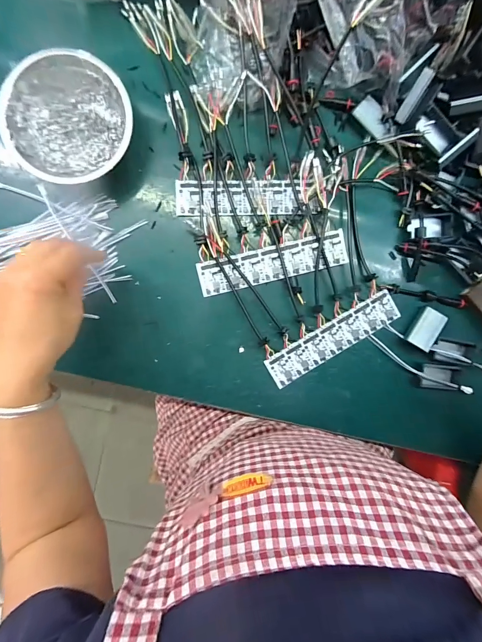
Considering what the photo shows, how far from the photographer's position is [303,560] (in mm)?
203

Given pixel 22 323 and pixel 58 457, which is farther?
pixel 58 457

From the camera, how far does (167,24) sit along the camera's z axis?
0.327 meters

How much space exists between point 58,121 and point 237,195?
210 millimetres

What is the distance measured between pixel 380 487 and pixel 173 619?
168mm

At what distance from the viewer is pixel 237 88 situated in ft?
1.051

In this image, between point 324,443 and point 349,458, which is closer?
point 349,458

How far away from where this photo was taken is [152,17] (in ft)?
1.068

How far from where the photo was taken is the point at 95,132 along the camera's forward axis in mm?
337

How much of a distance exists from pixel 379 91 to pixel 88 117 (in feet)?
1.060

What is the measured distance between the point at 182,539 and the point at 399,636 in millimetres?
143

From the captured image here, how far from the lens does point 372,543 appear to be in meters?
0.209

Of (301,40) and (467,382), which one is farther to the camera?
(467,382)

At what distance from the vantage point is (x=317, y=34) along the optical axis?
31.6cm

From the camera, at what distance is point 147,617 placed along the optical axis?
185mm

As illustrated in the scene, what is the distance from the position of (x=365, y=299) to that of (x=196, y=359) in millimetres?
221

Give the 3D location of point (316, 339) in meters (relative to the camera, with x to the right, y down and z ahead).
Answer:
(0.093, 0.022, 0.371)

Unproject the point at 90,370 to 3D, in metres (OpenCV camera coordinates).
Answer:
(-0.176, 0.058, 0.358)

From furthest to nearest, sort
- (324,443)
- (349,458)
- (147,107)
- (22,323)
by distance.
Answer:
(147,107) → (324,443) → (349,458) → (22,323)

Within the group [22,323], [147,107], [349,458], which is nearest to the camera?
[22,323]

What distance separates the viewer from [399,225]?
1.192 ft

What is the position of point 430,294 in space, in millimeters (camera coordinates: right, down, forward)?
(229, -33, 363)

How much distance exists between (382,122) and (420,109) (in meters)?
0.042
